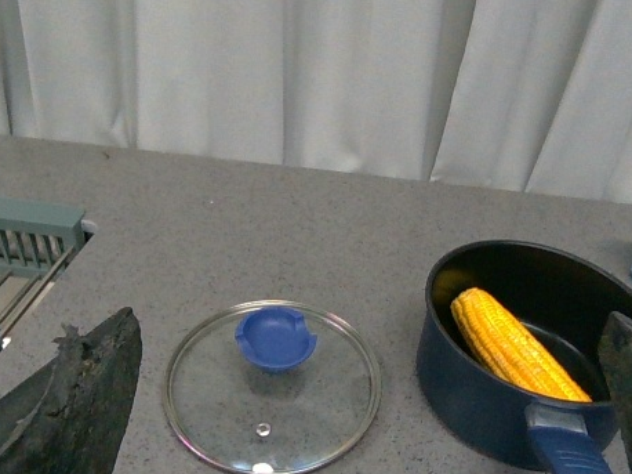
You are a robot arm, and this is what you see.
estimated depth of point (260, 15):
24.9 inches
point (509, 286) to point (36, 398) depth separation:
16.1 inches
point (358, 50) camera depth:
25.5 inches
Distance (point (290, 29), point (509, 286)):
15.3 inches
